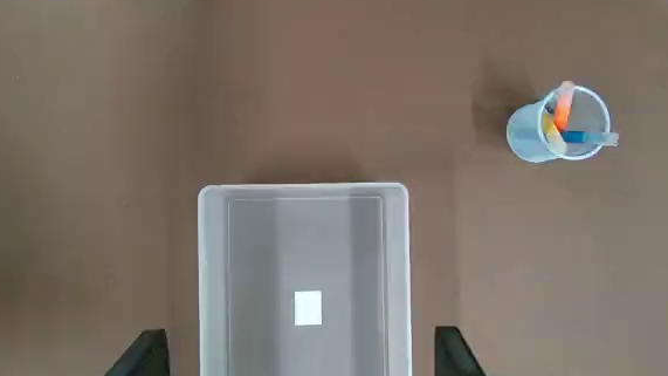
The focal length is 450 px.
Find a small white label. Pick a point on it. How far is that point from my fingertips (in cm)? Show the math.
Where the fingertips would meet: pixel (305, 330), depth ≈ 15.6 cm
Small white label: pixel (307, 299), depth ≈ 60.5 cm
Ahead = object depth − fingertip depth = 60.5 − 15.6 = 44.9 cm
Right of the fingertips ≈ -2.2 cm
Down from the fingertips ≈ 11.5 cm
Straight-line distance = √(ahead² + right² + down²) = √(44.9² + (-2.2)² + 11.5²) = 46.4 cm
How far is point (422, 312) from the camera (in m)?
0.61
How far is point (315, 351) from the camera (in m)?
0.60
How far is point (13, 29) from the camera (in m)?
0.61
